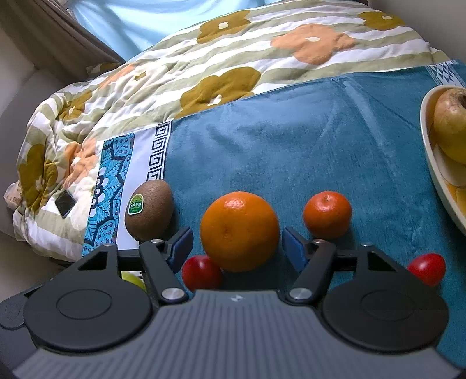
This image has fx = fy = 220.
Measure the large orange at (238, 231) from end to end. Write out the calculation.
True span ≈ 5.2 cm
Opposite edges: (204, 251), (274, 212)
Span in pixels = √((274 − 204)² + (251 − 212)²) = 80 px
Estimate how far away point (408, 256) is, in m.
0.12
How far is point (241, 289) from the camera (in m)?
0.16
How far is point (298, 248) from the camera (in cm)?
9.9
